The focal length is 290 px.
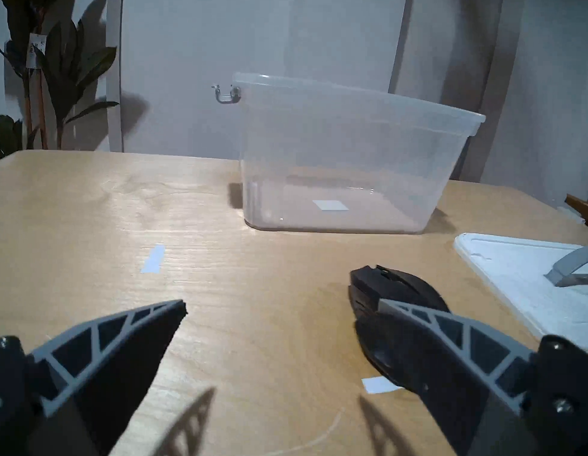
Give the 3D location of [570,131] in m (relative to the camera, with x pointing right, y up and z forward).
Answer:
(2.082, 0.716, 1.822)

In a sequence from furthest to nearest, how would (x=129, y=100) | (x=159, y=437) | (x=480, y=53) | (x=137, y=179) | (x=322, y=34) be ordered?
(x=480, y=53), (x=129, y=100), (x=322, y=34), (x=137, y=179), (x=159, y=437)

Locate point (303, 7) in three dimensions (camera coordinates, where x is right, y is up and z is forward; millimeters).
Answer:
(46, 964, 1169)

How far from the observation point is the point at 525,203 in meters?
0.62

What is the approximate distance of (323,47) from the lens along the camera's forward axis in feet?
4.15

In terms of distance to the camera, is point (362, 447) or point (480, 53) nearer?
point (362, 447)

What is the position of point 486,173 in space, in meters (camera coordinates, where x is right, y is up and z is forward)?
(1.264, 0.351, 1.804)

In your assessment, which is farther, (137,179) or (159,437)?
(137,179)

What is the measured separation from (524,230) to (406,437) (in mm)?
475

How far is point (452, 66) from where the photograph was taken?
1.62 m

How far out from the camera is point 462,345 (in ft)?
0.24

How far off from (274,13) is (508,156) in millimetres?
1687

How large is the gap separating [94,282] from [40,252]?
8.0 cm

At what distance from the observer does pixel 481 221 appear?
1.518 ft

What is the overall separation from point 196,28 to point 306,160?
54.09 inches

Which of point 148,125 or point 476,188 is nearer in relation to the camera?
point 476,188

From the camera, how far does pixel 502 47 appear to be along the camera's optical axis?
1.56 m

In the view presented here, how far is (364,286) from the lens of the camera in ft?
0.72

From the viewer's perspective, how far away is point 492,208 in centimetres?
53.6

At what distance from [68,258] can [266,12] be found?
1.48m

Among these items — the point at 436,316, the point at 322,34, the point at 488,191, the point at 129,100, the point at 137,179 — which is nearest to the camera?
the point at 436,316

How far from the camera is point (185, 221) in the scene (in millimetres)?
330

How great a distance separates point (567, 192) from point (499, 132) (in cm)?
112.0
